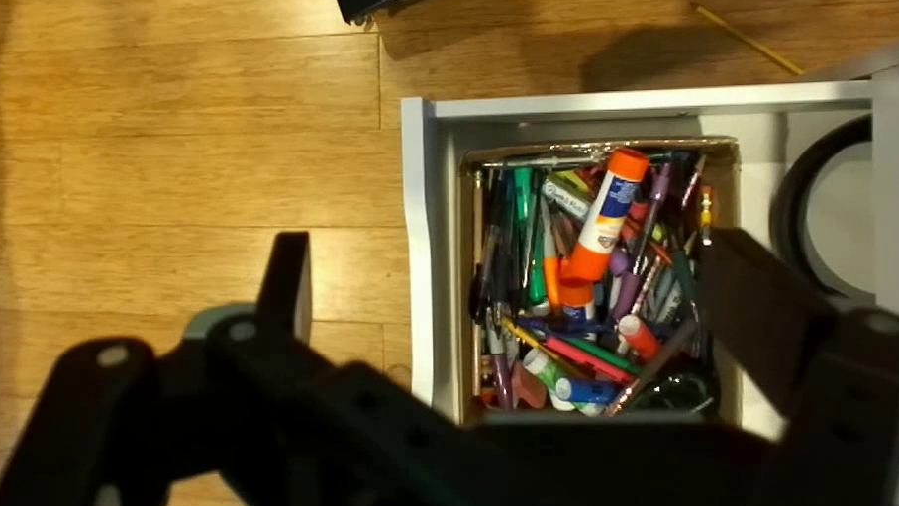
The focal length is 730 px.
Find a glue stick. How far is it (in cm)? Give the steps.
Pixel: (627, 164)
Endpoints: (580, 278), (634, 152)
Apparent span = sqrt((634 - 580)^2 + (278 - 152)^2) = 137 px
Actual span: about 10.6 cm
Distance from the camera = focal length * actual span / apparent span = 730 * 10.6 / 137 = 56.5 cm
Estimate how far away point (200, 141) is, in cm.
112.8
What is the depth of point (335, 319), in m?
1.071
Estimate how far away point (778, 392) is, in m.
0.130
